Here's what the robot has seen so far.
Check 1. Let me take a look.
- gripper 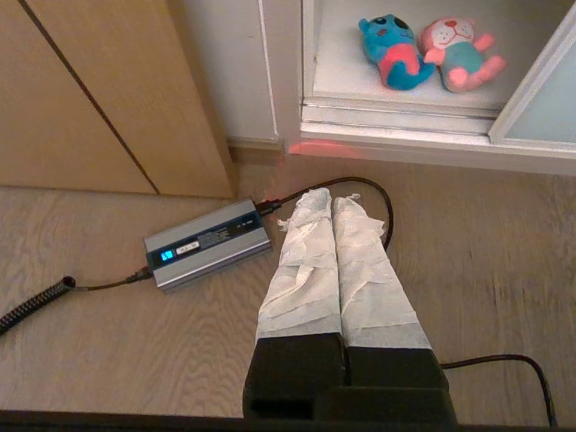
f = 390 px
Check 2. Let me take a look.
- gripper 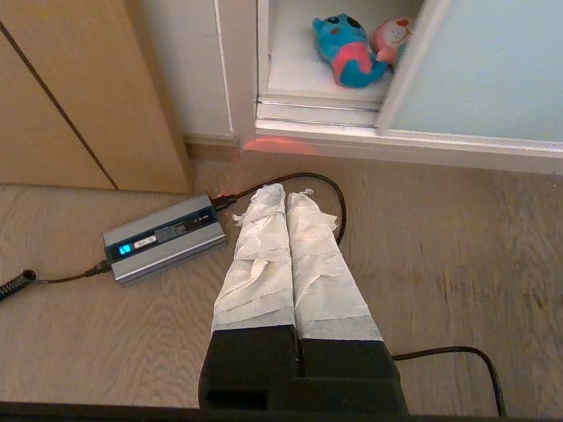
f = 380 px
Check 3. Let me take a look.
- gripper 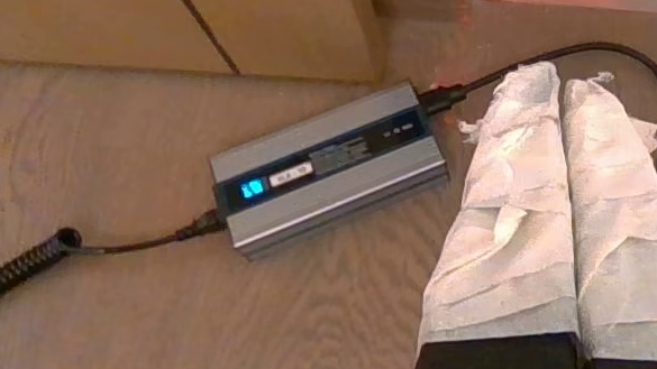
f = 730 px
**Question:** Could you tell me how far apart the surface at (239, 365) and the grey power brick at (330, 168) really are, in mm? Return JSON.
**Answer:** {"estimate_mm": 206}

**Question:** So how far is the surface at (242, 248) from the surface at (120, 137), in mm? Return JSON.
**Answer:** {"estimate_mm": 223}

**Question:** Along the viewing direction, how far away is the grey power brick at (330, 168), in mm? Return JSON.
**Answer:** {"estimate_mm": 742}

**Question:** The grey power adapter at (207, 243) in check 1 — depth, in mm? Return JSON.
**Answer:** {"estimate_mm": 726}

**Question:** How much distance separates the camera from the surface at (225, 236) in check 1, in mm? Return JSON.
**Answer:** {"estimate_mm": 731}

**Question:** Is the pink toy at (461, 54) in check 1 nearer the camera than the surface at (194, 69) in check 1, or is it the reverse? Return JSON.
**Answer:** {"estimate": "surface at (194, 69) in check 1"}

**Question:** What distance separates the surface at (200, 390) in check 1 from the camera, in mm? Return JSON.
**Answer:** {"estimate_mm": 665}

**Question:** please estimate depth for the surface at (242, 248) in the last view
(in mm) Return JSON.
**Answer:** {"estimate_mm": 738}

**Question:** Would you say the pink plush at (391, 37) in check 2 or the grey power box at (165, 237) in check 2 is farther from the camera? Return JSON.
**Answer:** {"estimate": "pink plush"}

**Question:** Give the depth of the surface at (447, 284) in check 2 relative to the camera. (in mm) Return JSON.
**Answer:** {"estimate_mm": 758}

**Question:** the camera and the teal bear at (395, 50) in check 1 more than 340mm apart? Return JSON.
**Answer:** {"estimate": true}

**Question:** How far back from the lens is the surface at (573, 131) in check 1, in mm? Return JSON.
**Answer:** {"estimate_mm": 748}

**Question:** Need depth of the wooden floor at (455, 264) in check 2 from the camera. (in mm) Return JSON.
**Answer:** {"estimate_mm": 777}

